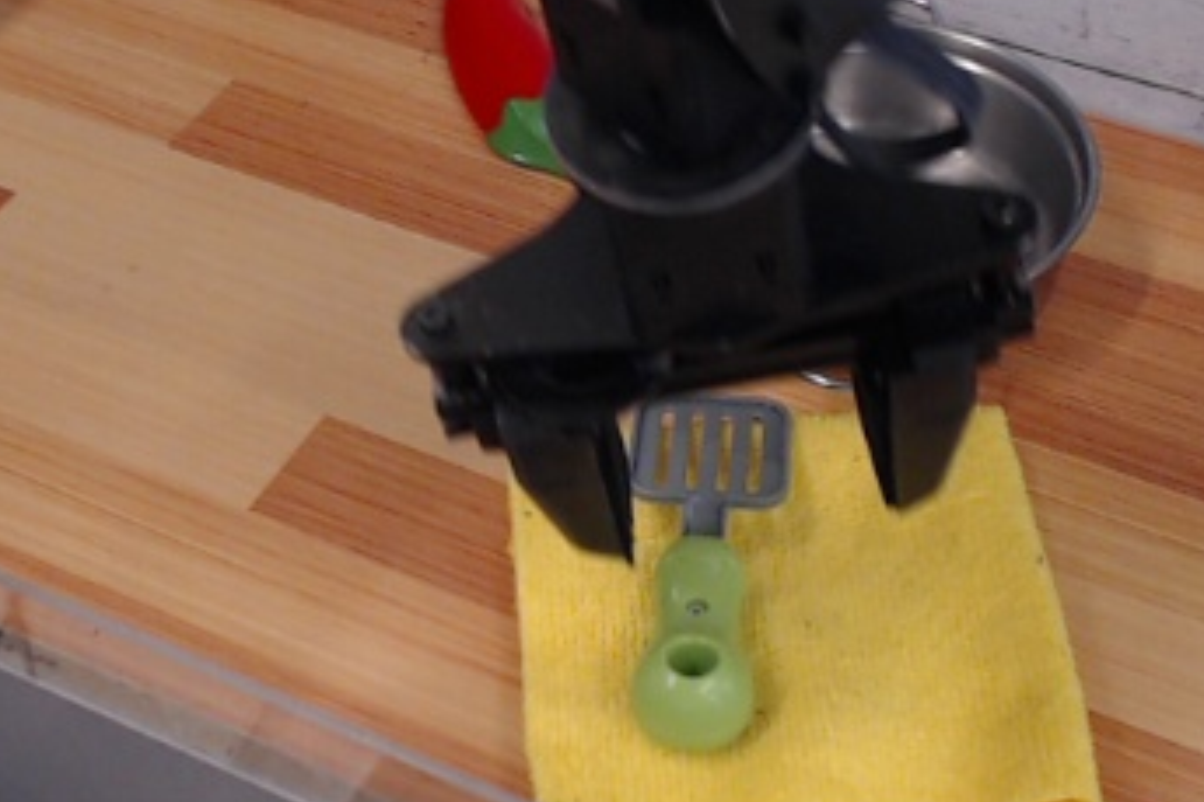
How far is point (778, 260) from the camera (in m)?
0.32
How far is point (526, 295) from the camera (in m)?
0.34
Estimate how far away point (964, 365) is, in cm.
34.6
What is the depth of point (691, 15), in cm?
26.8
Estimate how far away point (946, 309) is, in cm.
34.5
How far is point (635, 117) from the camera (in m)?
0.29
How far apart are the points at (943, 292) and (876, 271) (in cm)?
1.6
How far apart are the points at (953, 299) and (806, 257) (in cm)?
3.4
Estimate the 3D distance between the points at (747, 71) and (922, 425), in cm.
9.7
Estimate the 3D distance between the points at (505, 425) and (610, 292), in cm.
2.8
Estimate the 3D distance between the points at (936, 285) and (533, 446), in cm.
7.1
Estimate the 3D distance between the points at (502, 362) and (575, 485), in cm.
2.7
